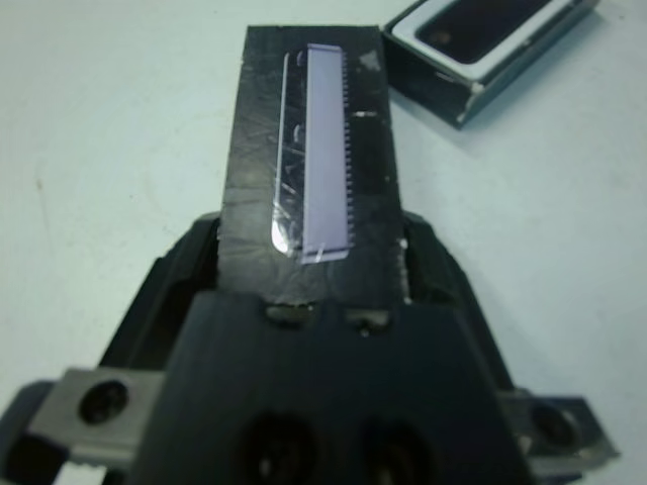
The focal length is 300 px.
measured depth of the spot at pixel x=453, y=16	12 cm.
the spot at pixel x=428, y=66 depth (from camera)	11 cm.
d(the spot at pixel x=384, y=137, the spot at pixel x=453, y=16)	7 cm.
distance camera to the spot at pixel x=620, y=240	10 cm.
